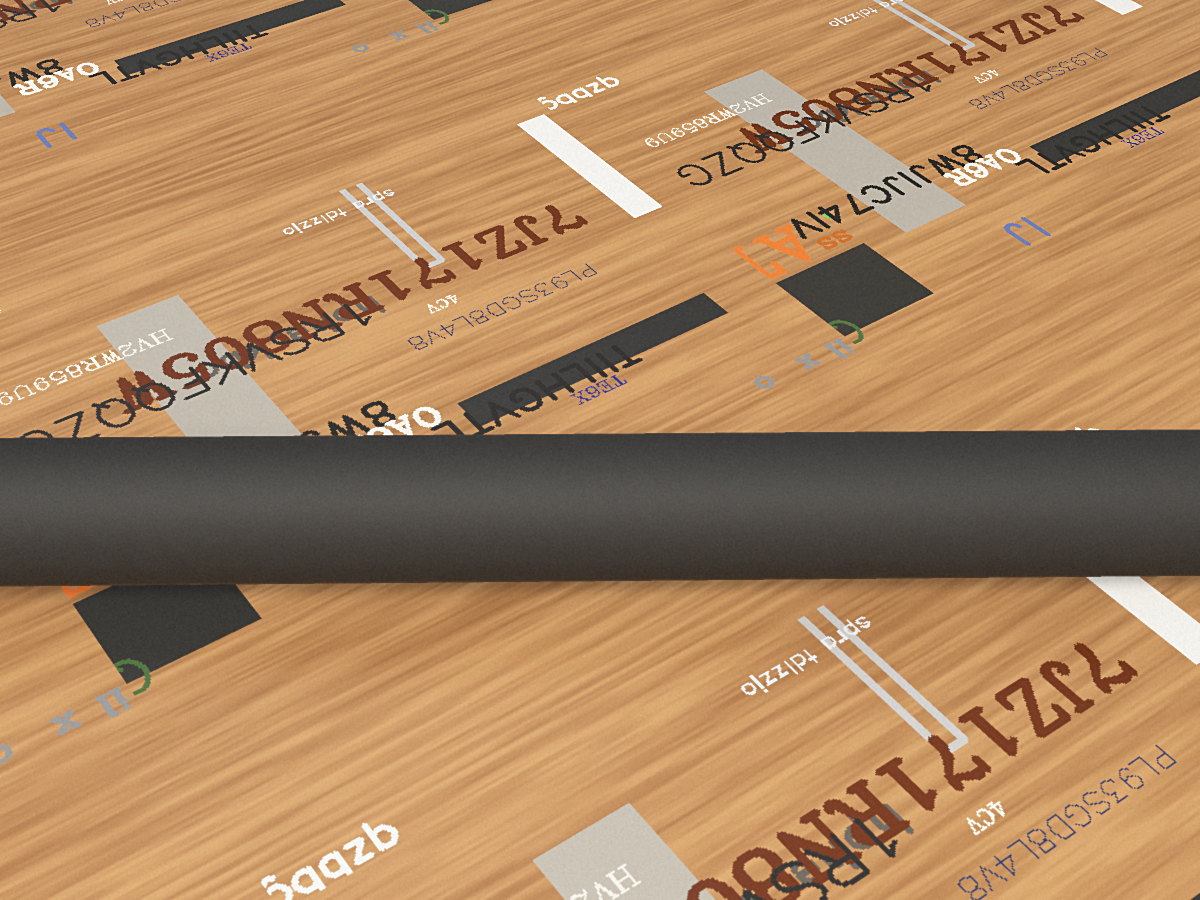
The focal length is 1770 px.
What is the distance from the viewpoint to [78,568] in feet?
0.949

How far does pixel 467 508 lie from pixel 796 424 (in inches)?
3.05

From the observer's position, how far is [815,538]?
289mm

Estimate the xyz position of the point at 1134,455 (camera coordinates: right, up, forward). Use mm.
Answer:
(88, -1, 292)

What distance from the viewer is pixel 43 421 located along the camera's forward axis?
1.096 ft

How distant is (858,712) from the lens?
0.933ft

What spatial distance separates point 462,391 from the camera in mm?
341

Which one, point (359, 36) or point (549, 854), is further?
point (359, 36)

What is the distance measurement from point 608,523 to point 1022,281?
0.419 feet

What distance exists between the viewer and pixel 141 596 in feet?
0.989

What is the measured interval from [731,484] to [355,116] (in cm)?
16.9

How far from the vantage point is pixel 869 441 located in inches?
11.58

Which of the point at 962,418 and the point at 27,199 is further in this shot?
the point at 27,199

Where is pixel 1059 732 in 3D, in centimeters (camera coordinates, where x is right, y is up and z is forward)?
(7.3, -4.5, 28.2)

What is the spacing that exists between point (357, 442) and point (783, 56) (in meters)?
0.191

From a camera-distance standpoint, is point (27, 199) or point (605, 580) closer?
point (605, 580)

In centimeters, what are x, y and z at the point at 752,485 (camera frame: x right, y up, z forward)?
(2.5, -0.6, 28.8)

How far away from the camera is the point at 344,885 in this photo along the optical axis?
260 millimetres

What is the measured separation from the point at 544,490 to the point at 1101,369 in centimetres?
12.5

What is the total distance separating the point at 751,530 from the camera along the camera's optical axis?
0.288m

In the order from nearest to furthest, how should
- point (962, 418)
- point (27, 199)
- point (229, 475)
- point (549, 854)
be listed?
point (549, 854) → point (229, 475) → point (962, 418) → point (27, 199)

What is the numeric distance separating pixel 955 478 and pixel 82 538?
0.142 meters

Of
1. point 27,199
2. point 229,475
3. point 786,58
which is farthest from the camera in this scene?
point 786,58
